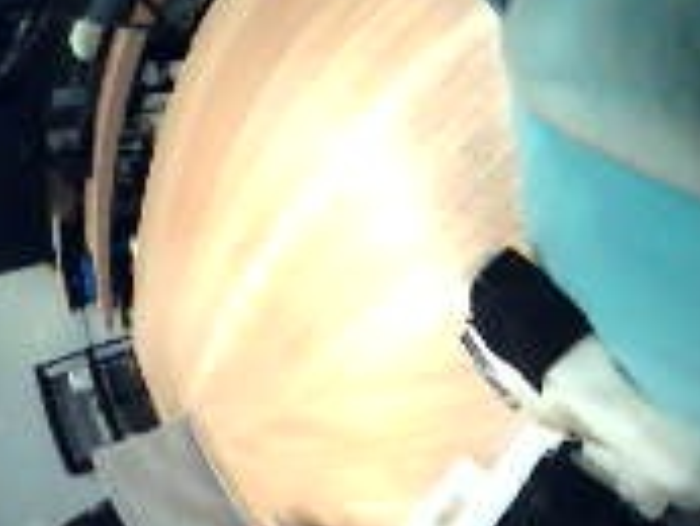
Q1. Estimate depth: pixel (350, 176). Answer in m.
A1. Maybe 0.132 m.

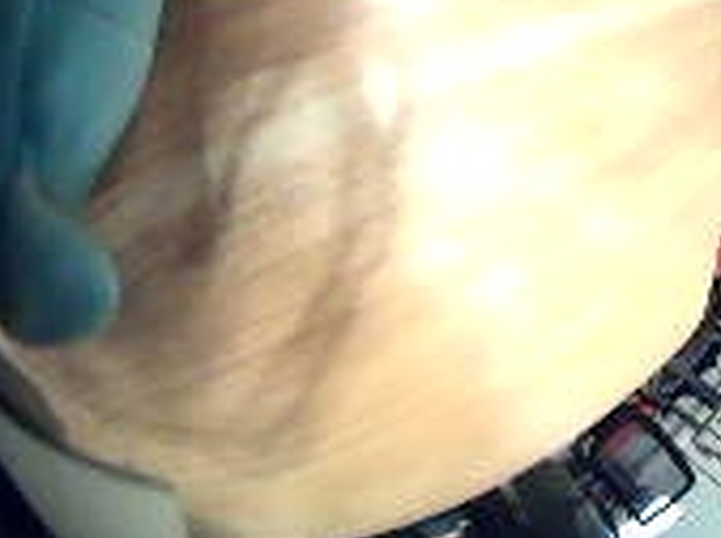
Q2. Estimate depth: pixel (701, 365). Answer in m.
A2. Maybe 1.977 m.

